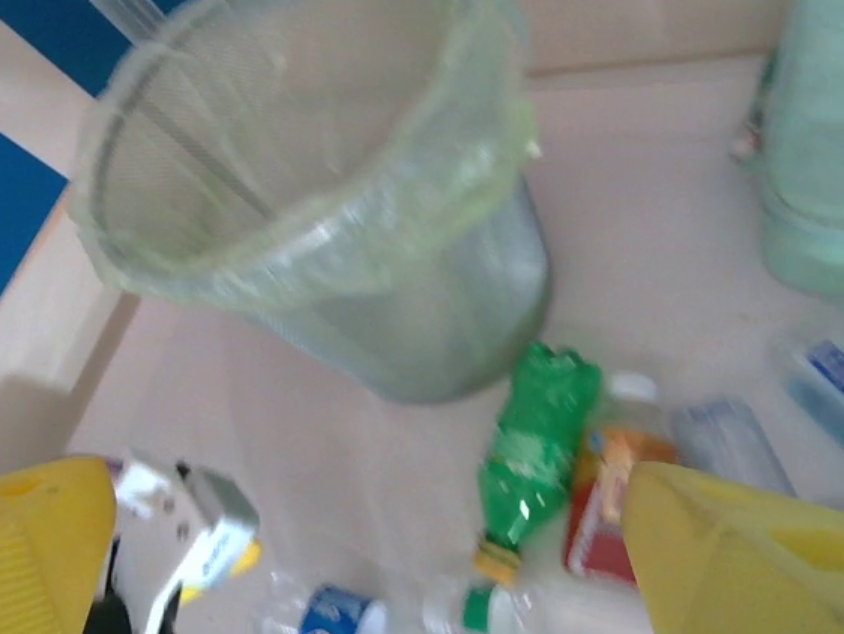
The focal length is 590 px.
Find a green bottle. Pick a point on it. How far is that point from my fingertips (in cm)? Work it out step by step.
Where the fingertips would meet: at (369, 489), depth ≈ 9.4 cm
Green bottle: at (524, 472), depth ≈ 38.6 cm
Ahead = object depth - fingertip depth = 38.6 - 9.4 = 29.2 cm
Right of the fingertips ≈ 10.6 cm
Down from the fingertips ≈ 9.4 cm
Distance = √(ahead² + right² + down²) = √(29.2² + 10.6² + 9.4²) = 32.5 cm
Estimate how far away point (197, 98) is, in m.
0.443
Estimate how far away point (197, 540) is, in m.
0.266
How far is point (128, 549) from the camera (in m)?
0.291
